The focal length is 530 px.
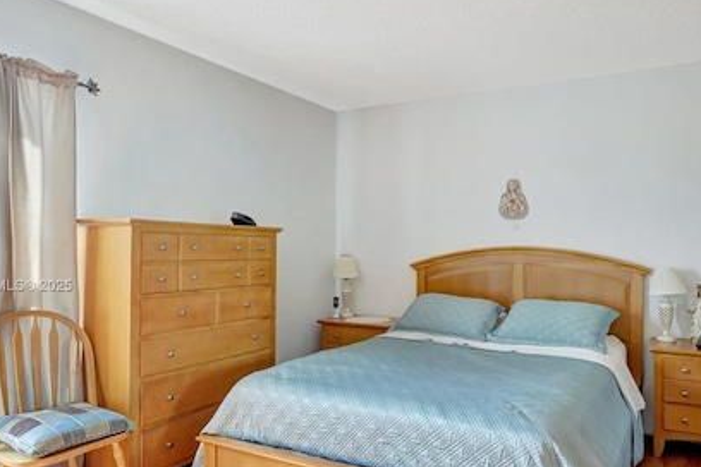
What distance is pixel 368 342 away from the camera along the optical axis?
3.32 metres

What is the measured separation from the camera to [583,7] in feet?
8.72

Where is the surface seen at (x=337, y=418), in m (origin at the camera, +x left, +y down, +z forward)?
(0.05, 0.74, 2.07)

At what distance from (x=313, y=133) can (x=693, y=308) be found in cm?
308

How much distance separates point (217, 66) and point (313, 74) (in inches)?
24.5

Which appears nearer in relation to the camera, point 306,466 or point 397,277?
point 306,466

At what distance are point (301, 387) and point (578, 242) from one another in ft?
7.69

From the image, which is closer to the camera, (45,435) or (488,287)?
(45,435)

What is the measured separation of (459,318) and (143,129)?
2229mm

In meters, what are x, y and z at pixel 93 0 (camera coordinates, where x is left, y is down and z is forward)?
(1.23, -1.12, 2.86)

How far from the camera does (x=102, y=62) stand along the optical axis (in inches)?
120

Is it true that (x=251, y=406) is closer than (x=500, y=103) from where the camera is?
Yes

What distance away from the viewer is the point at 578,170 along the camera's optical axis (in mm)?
3660

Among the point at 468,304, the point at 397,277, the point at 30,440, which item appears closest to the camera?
the point at 30,440

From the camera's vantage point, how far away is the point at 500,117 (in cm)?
398

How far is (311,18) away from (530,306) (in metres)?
2.15

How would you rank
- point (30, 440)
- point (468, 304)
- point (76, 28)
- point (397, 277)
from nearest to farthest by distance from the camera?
point (30, 440), point (76, 28), point (468, 304), point (397, 277)

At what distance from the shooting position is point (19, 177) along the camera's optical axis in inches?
101

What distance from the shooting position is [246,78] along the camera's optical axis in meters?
3.90

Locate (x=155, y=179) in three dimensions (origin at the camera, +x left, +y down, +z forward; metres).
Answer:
(1.11, -0.30, 3.25)

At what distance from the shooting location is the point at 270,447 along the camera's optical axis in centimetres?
223

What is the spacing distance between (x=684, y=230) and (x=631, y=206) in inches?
14.3

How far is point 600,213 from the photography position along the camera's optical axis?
11.7 feet
